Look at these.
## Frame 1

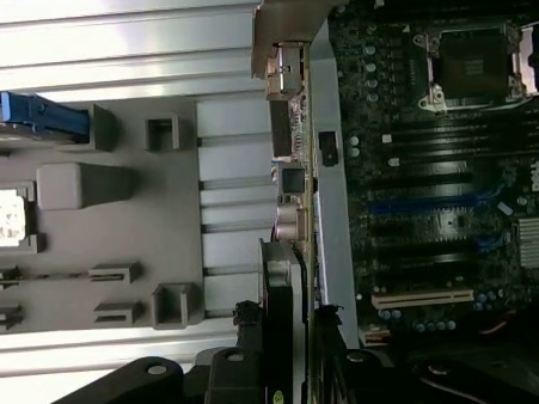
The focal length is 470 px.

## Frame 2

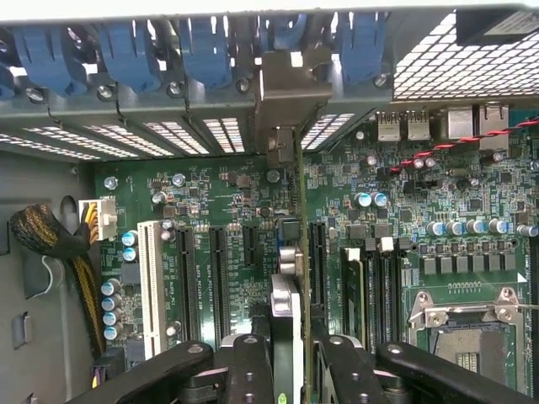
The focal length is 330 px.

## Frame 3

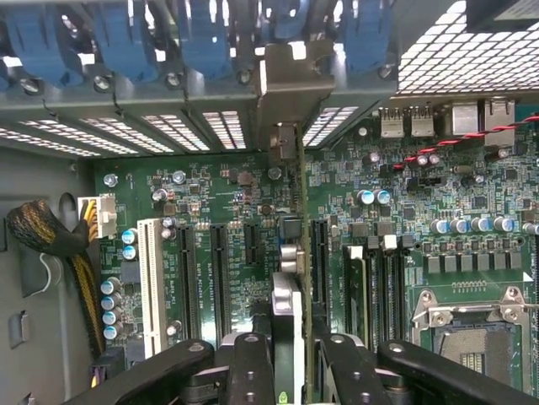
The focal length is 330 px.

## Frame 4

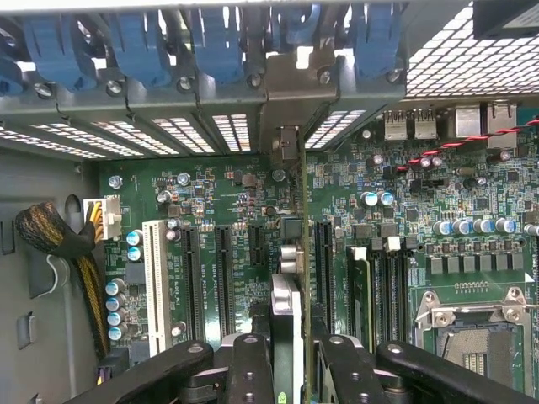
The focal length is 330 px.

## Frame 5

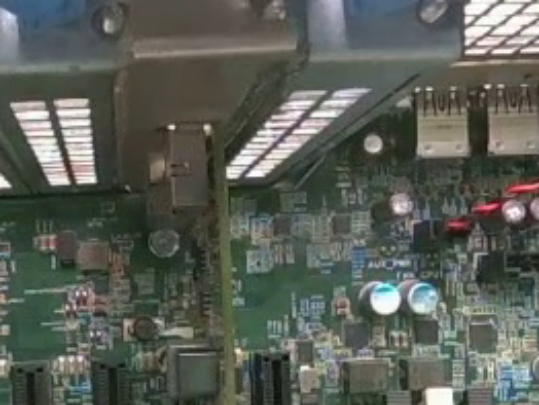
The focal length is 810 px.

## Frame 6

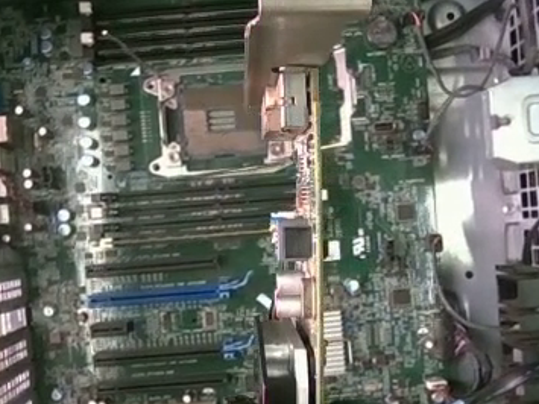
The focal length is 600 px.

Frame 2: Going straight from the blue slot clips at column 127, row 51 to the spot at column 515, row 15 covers 0.087 metres.
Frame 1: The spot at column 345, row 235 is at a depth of 0.267 metres.
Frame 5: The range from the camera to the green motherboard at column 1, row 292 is 0.201 metres.
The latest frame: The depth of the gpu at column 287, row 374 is 0.135 metres.
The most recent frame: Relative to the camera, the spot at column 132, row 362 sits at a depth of 0.405 metres.
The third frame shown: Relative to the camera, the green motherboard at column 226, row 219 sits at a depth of 0.206 metres.
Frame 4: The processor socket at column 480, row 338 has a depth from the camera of 0.211 metres.
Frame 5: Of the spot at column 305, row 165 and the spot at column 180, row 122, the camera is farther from the spot at column 305, row 165.
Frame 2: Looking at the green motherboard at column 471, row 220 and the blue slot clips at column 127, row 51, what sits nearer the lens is the blue slot clips.
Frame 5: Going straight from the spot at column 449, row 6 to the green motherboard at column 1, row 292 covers 0.136 metres.
